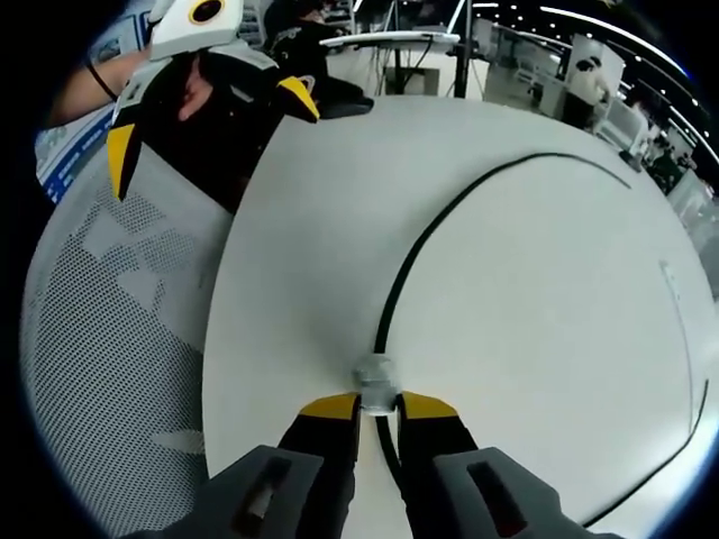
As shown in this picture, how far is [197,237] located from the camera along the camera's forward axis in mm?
201

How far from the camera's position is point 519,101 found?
2.396m

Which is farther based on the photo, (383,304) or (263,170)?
(263,170)

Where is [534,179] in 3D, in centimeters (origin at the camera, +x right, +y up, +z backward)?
(19.8, 12.1, -21.9)

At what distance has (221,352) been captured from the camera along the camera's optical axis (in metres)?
0.137

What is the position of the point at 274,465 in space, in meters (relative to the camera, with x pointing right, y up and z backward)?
(-0.027, -0.052, -0.047)

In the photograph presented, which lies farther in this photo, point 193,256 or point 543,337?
point 193,256

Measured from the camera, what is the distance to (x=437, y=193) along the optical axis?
7.99 inches

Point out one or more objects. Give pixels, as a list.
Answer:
- little pale cable gland (375, 382)

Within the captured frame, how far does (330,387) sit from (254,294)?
0.286 ft

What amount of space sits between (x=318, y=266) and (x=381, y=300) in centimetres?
5.2

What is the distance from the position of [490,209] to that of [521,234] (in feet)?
0.121

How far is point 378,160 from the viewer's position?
9.29 inches

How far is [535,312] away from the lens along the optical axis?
0.139m

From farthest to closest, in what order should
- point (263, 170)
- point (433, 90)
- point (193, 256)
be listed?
point (433, 90) > point (263, 170) > point (193, 256)

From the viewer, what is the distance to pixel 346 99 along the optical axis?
0.988ft

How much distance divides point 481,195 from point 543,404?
0.187m

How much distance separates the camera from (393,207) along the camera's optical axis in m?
0.195
